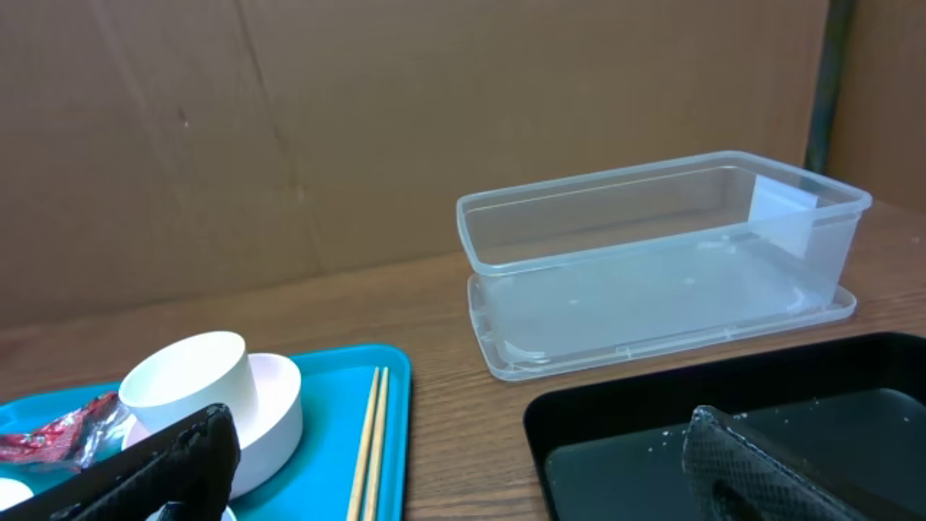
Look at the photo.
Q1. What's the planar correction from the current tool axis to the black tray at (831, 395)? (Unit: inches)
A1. Right 10.1 inches; down 5.8 inches

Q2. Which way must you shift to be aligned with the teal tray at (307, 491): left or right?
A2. Left

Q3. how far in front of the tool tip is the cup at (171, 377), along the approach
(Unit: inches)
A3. 7.3 inches

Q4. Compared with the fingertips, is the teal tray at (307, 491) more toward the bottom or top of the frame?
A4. Bottom

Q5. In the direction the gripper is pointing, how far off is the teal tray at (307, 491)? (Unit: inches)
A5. 5.9 inches

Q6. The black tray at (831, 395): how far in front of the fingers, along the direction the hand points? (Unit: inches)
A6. 7.2 inches

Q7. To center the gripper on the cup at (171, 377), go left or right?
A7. Left

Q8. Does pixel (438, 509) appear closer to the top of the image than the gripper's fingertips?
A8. No

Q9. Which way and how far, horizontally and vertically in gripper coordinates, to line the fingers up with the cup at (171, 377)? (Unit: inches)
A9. Left 7.9 inches; down 5.4 inches

